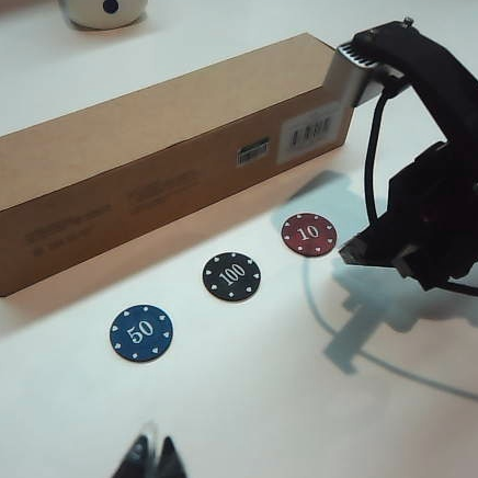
1. What depth would a depth sensor at the camera report for the barcode label at (315,128)?
Options: 374 millimetres | 717 millimetres
374 millimetres
2. Determine if the end effector, advanced 90 millimetres along its pointing direction, would still be short of the rectangular box at (138,157).
Options: Yes | No
Yes
3. Does the end effector have to travel left to line up with the rectangular box at (138,157)?
Options: Yes | No
Yes
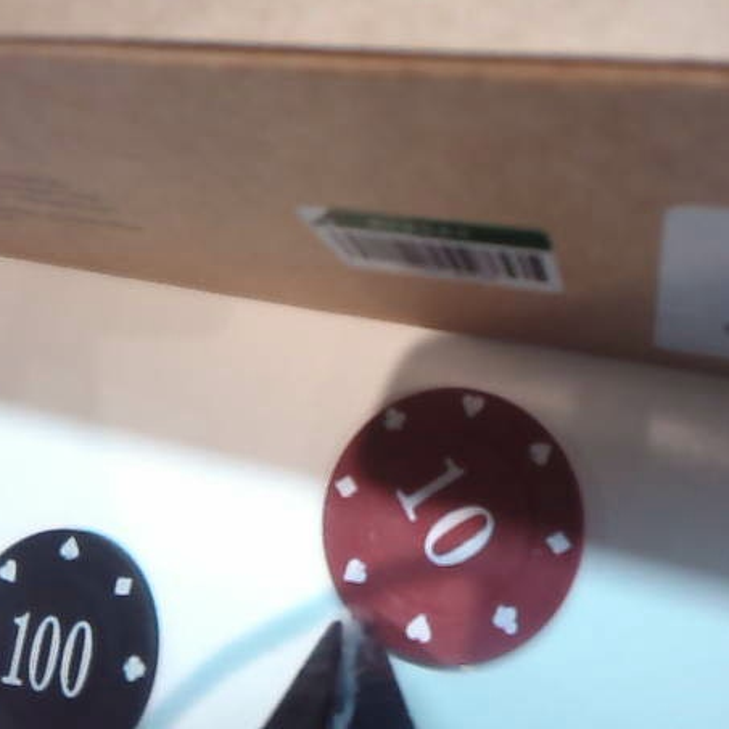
4. What depth would a depth sensor at the camera report for the red chip at (454,527)?
Options: 67 millimetres | 105 millimetres
105 millimetres
5. Does the end effector have to travel left to line up with the red chip at (454,527)?
Options: No | Yes
No
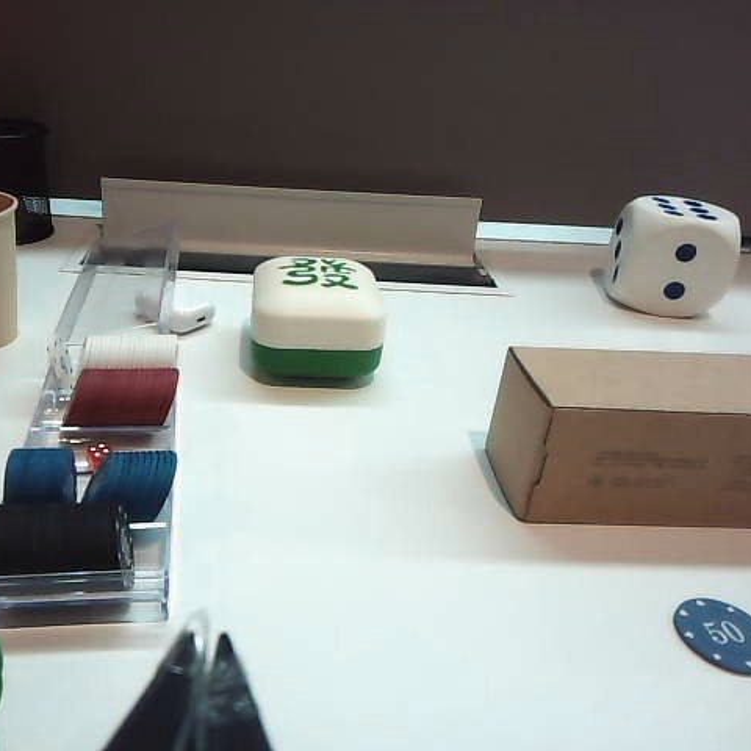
6. What depth would a depth sensor at the camera report for the white-and-green case at (316,319)?
Options: 435 millimetres | 221 millimetres | 310 millimetres
435 millimetres
7. Does the end effector have to travel left to line up with the white-and-green case at (316,319)?
Options: Yes | No
No
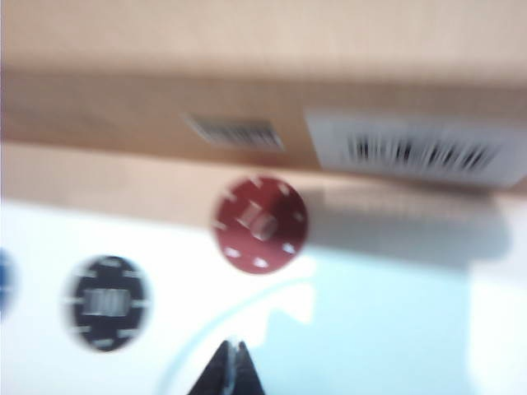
8. What depth would a depth sensor at the camera report for the black chip at (108,303)?
Options: 334 millimetres | 154 millimetres | 105 millimetres | 227 millimetres
154 millimetres
9. Does the end effector have to travel left to line up with the black chip at (108,303)?
Options: Yes | No
Yes
